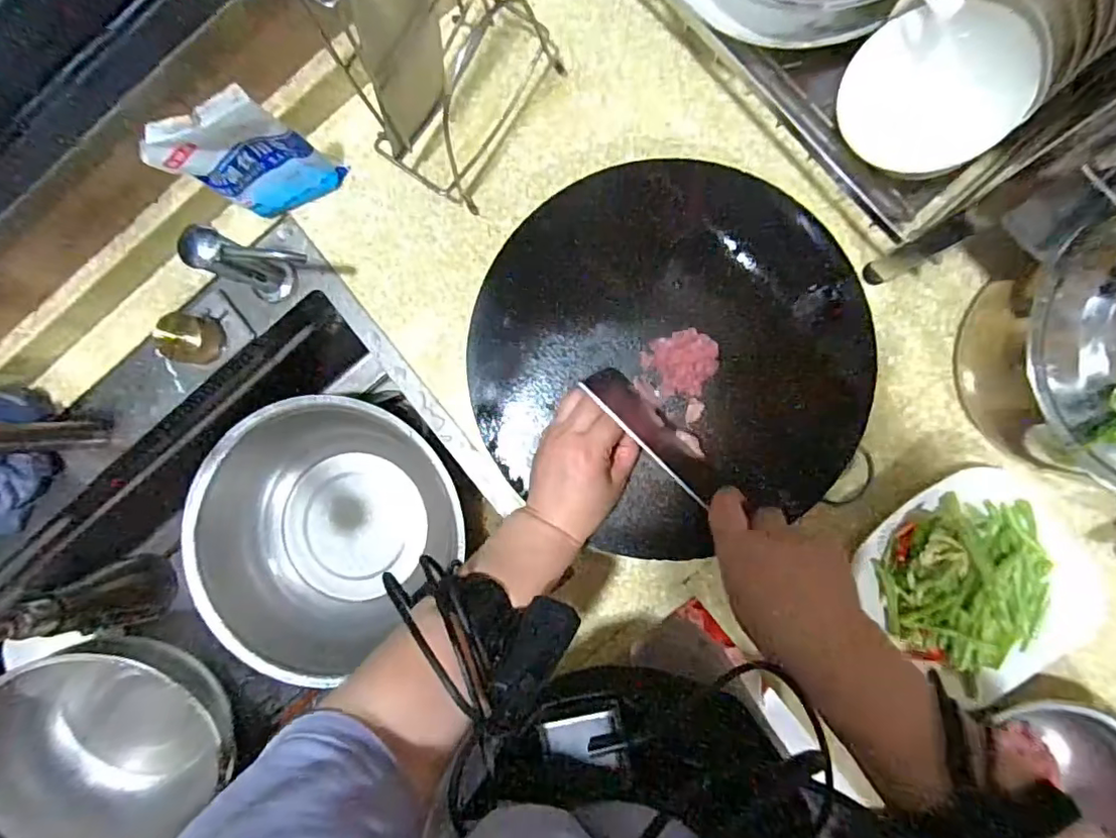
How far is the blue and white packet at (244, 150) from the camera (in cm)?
50.7
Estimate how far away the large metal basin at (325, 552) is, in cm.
74.6
